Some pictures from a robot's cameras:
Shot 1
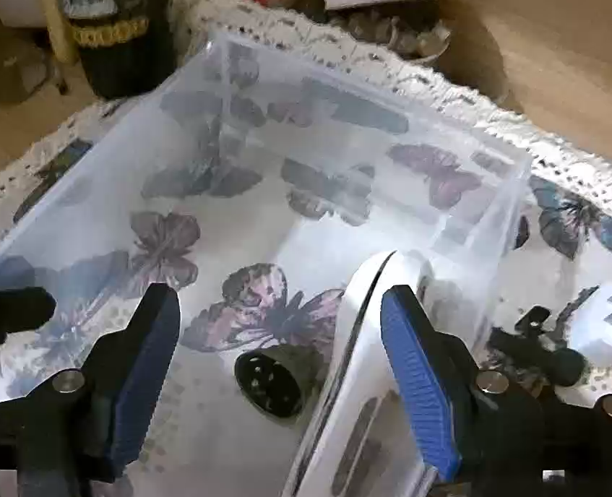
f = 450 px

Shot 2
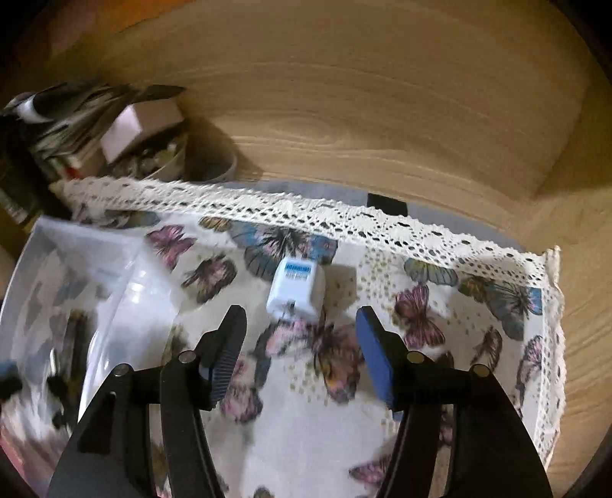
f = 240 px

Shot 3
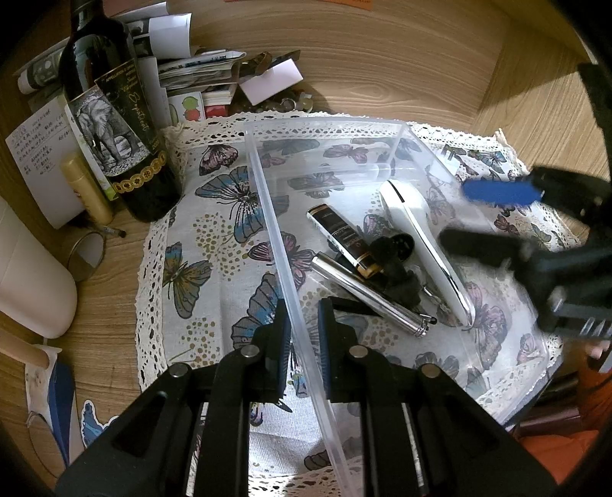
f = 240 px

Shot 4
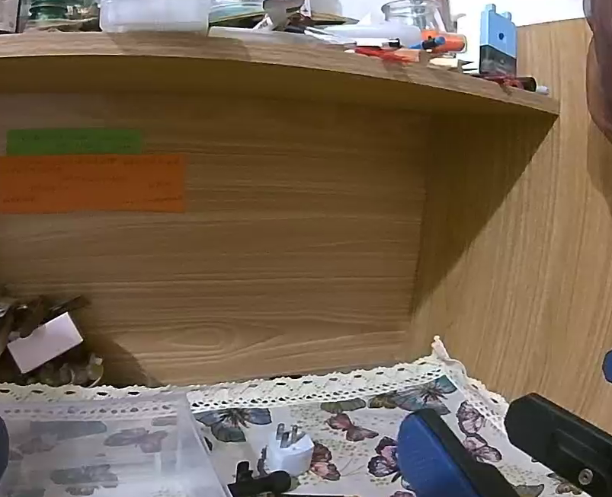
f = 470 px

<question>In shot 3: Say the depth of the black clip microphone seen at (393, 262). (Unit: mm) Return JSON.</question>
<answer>{"result_mm": 167}</answer>
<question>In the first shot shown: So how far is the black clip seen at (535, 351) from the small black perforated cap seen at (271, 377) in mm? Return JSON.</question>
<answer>{"result_mm": 130}</answer>
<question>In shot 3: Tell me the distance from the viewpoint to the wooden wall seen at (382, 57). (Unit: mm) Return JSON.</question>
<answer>{"result_mm": 277}</answer>
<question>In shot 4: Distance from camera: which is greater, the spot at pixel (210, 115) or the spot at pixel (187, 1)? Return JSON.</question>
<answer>{"result": "spot at pixel (210, 115)"}</answer>
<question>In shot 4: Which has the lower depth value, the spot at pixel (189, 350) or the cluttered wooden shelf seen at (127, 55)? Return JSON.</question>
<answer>{"result": "cluttered wooden shelf seen at (127, 55)"}</answer>
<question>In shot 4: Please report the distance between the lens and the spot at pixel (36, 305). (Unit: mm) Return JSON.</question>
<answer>{"result_mm": 397}</answer>
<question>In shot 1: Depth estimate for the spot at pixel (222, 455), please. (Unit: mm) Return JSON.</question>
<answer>{"result_mm": 174}</answer>
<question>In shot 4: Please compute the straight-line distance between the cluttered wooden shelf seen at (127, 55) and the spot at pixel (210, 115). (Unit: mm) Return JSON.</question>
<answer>{"result_mm": 237}</answer>
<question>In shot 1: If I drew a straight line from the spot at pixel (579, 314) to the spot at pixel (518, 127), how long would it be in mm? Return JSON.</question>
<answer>{"result_mm": 124}</answer>
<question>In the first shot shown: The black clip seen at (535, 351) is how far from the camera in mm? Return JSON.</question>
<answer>{"result_mm": 199}</answer>
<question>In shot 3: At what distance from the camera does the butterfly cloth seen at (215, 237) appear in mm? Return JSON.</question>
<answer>{"result_mm": 199}</answer>
